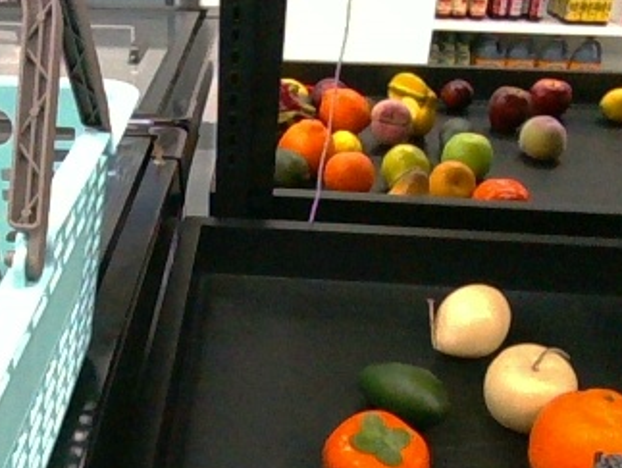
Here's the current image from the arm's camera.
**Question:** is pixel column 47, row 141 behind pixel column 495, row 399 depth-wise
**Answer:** No.

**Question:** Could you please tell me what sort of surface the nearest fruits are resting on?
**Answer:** They are resting in a black tray or shelf with raised edges.

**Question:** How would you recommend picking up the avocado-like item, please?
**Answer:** Gently, around its middle, without squeezing.

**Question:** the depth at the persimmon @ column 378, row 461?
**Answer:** Its depth is about 24 inches.

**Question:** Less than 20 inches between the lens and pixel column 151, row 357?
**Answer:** No.

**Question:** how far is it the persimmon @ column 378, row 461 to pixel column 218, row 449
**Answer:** It comes to 6 inches.

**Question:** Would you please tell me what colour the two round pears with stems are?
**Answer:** They are a pale, creamy yellow.

